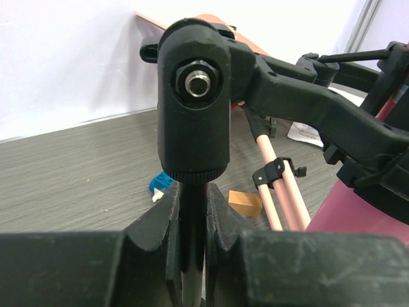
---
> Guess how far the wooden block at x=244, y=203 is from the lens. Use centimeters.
40.6 cm
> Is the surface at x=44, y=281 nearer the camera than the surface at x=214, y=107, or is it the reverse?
the surface at x=44, y=281
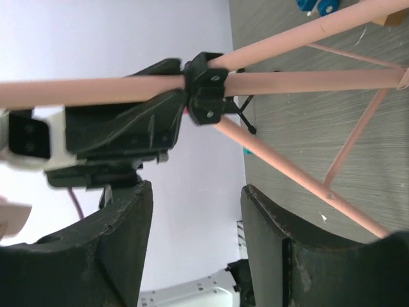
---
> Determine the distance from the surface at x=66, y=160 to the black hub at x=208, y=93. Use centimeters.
15.1 cm
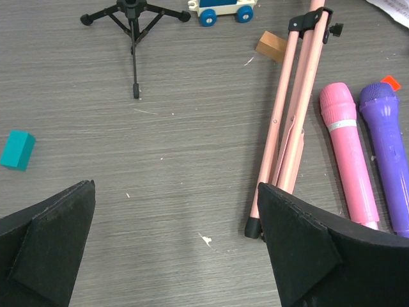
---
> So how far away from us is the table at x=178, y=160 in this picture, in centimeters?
39.6 cm
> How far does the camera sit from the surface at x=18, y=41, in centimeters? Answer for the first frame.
44.2 cm
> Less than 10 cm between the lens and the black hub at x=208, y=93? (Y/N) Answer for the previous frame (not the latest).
N
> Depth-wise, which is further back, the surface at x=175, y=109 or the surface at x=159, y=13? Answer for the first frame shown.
the surface at x=159, y=13
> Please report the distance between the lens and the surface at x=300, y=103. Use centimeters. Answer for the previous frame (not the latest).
52.0 cm
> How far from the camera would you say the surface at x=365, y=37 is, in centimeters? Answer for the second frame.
37.1 cm
